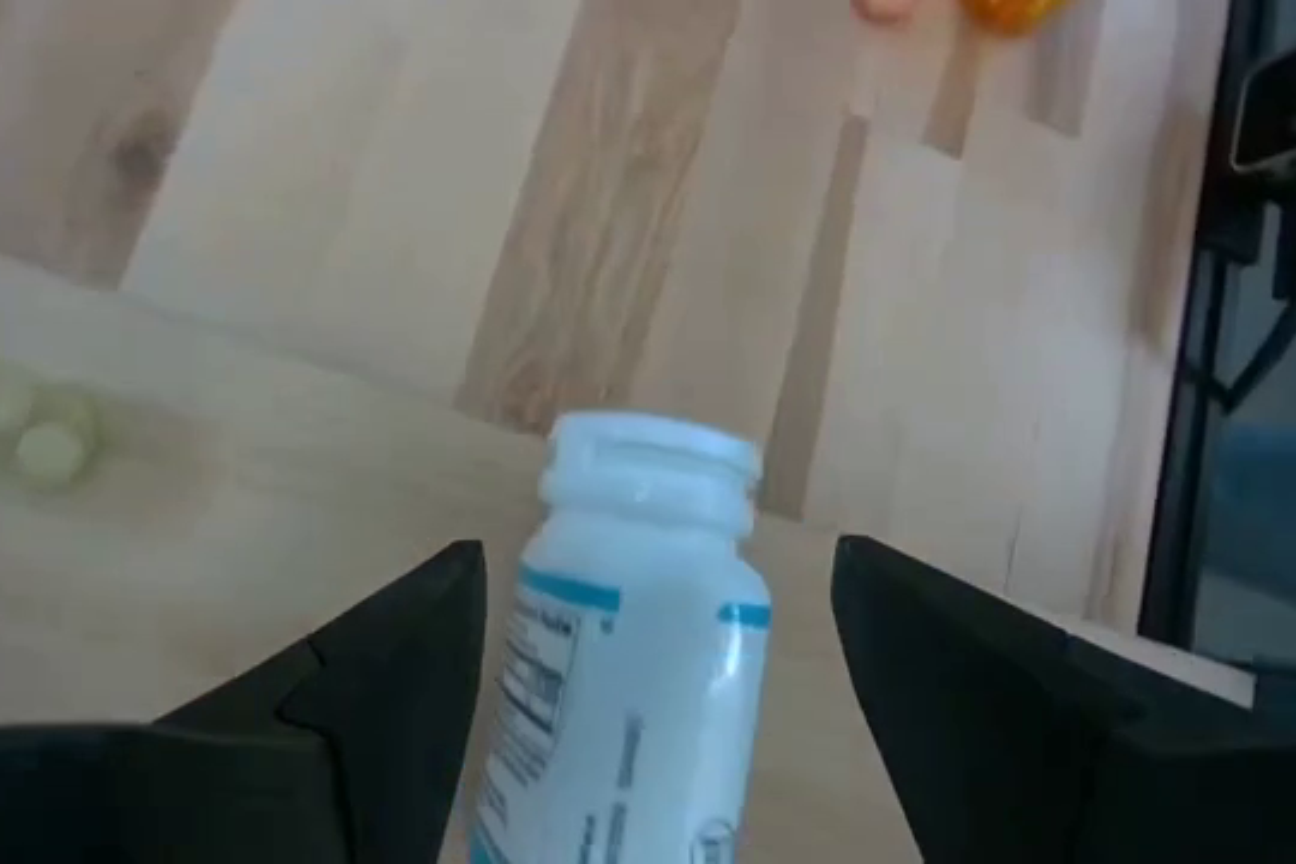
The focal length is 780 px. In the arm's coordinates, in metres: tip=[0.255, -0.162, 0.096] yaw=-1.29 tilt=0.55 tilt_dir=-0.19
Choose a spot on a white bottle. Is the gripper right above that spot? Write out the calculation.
White bottle: pixel (637, 632)
Where the gripper would land: (638, 572)
Error right in the image ≈ -0.001 m
Error up in the image ≈ -0.009 m
Image right, in the arm's axes = (cos(yaw), sin(yaw)) = (cos(-1.29), sin(-1.29)) = (0.277, -0.961)
Image up, in the arm's axes = (-sin(yaw), cos(yaw)) = (0.961, 0.277)
Move = error right * image right + error up * image up = -0.001 * (0.277, -0.961) + (-0.009) * (0.961, 0.277) = (-0.009, -0.002) m
Goal = tip + move = (0.255, -0.162) + (-0.009, -0.002) = (0.246, -0.164) m
Distance to move = sqrt((-0.009)^2 + (-0.002)^2) = 0.009 m
Lined up (within 0.02 m)? 0.009 < 0.02, so yes
